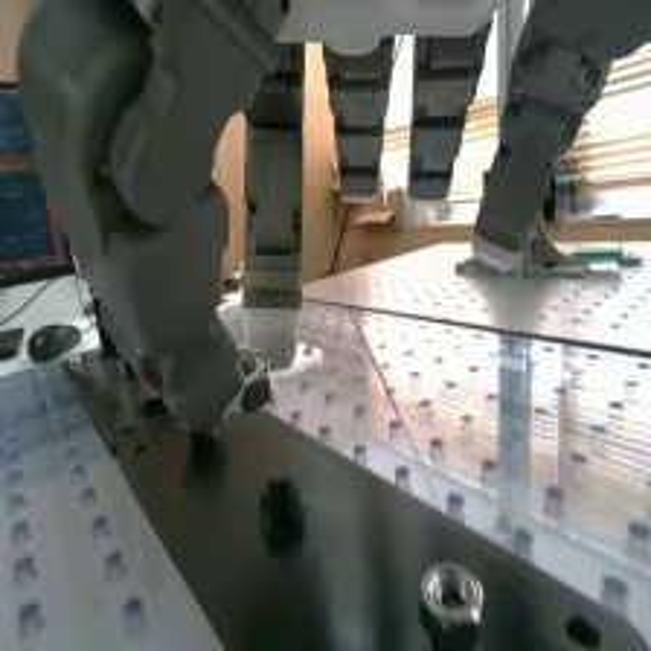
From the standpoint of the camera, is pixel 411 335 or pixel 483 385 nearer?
pixel 483 385

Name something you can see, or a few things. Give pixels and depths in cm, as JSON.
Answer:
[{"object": "nut", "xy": [454, 611], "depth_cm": 8.0}]

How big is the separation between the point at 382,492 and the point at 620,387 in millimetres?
140

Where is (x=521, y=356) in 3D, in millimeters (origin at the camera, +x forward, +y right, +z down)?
(247, 120, 15)

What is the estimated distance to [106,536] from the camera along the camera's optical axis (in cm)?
14.8

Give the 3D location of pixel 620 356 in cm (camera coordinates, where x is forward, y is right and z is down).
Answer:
(22.9, 16.9, 1.4)

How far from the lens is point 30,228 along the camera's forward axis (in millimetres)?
856

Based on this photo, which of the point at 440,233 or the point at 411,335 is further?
the point at 440,233

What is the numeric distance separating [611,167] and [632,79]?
0.314 metres

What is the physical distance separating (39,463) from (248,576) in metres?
0.154

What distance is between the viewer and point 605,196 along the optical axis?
2128 millimetres

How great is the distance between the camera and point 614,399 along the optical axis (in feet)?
0.617

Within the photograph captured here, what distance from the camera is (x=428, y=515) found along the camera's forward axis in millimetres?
127

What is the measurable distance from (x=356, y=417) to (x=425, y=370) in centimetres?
6.3

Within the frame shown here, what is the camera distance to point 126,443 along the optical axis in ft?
0.642

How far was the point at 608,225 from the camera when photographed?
6.621 feet

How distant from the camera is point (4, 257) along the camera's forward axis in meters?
0.832

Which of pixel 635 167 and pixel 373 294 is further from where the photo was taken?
pixel 635 167
